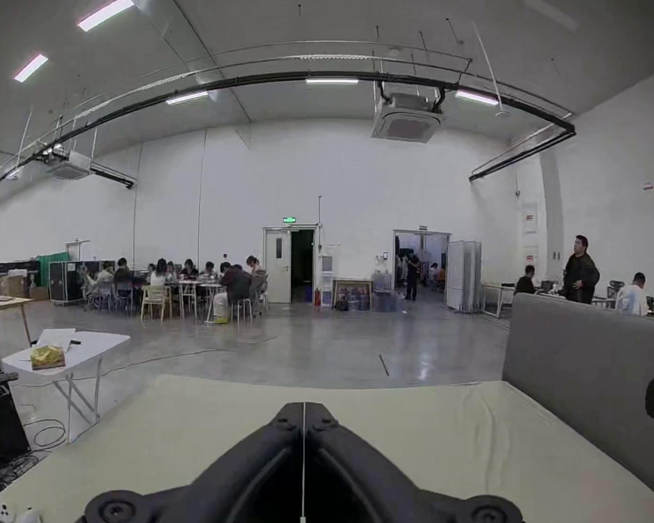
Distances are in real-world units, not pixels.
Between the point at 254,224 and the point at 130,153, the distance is 542 centimeters.
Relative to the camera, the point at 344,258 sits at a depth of 734 centimeters.
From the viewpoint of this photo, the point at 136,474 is 49 centimeters away.
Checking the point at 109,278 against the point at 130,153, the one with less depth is the point at 109,278.
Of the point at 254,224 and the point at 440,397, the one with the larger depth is the point at 254,224.
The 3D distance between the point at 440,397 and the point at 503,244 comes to 798 centimeters.
